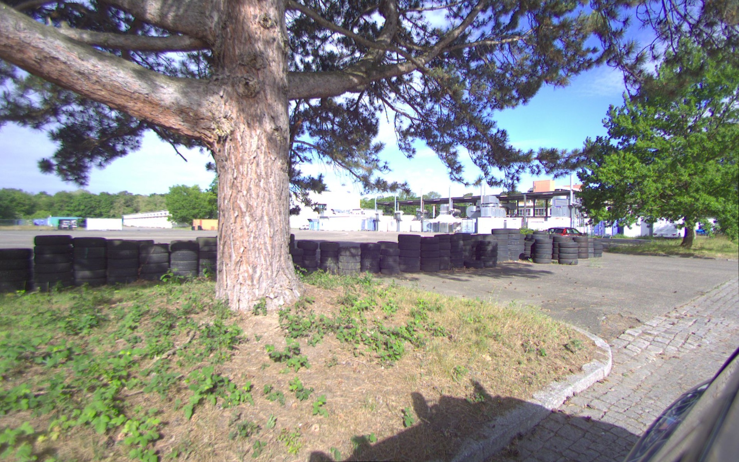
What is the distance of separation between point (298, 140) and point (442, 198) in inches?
2891

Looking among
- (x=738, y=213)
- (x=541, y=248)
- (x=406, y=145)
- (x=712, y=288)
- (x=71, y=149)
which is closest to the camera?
(x=71, y=149)

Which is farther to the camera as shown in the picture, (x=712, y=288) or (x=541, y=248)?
(x=541, y=248)

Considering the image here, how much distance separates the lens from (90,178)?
8670 mm

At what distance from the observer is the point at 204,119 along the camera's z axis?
4498 millimetres

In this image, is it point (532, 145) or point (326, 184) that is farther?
point (326, 184)

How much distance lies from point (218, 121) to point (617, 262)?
16.1 meters

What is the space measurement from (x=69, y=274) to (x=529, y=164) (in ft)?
34.7

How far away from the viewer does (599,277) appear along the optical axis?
10597 mm

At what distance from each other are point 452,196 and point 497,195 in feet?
33.3

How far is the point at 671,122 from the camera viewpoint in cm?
2050

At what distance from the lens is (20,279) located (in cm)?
764

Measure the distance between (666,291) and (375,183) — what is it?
7069mm

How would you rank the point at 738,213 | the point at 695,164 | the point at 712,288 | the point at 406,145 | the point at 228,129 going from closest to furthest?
1. the point at 228,129
2. the point at 712,288
3. the point at 406,145
4. the point at 738,213
5. the point at 695,164

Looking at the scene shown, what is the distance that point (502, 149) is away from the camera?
889cm

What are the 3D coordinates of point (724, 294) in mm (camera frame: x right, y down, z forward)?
(8079, 1468, 8561)

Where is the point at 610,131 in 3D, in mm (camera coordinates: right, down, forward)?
(15061, -5626, 23382)

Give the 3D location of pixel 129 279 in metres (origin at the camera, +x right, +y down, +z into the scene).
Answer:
(-5.38, 1.17, 8.74)

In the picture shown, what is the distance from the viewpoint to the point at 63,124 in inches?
312

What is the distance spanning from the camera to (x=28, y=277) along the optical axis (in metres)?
7.81

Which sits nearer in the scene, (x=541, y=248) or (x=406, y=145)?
(x=406, y=145)

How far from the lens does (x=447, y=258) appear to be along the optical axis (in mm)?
12782

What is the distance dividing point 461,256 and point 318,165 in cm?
742
